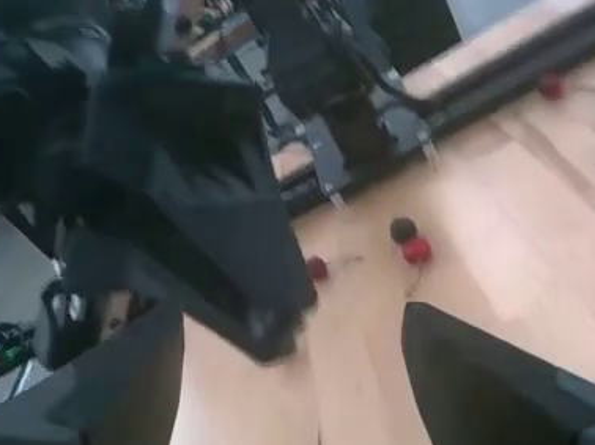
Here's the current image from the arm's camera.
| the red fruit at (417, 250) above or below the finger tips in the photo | Above. |
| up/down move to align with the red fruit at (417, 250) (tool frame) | Down 10 cm. |
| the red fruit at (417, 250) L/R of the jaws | Right. |
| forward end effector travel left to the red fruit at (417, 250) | 30 cm. |
